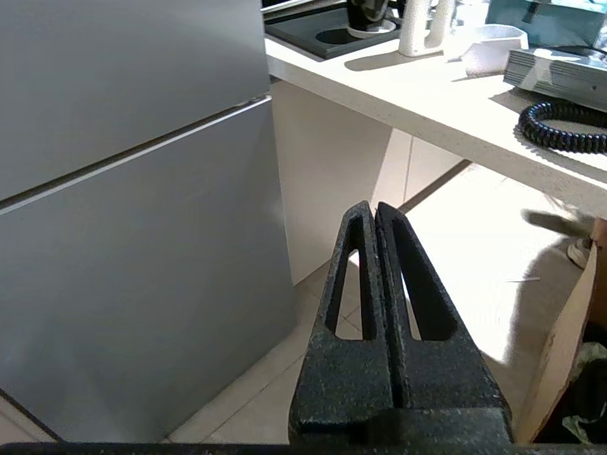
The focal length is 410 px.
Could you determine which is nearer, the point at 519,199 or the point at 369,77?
the point at 369,77

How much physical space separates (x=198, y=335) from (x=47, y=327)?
0.914 feet

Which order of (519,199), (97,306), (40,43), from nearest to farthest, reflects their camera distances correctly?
(40,43) → (97,306) → (519,199)

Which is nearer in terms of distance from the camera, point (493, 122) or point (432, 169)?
point (493, 122)

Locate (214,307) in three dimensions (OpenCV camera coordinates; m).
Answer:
(-0.175, 0.158, 0.823)

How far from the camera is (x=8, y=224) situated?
51.9cm

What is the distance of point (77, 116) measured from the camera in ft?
1.695

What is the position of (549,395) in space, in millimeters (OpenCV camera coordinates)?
(412, 283, 642)

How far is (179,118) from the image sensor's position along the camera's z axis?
0.604 metres

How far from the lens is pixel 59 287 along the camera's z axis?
0.596m

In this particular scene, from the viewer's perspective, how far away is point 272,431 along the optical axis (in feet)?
2.891

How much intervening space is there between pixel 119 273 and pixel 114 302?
53 mm

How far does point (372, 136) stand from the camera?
1043 mm

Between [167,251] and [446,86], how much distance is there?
50.8cm

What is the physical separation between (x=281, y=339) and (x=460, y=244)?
2.022 ft

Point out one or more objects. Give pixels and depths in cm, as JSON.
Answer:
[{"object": "cardboard box", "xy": [571, 342], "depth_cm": 66.0}]

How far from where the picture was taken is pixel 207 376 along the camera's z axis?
902mm

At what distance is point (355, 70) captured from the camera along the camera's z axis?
0.633m
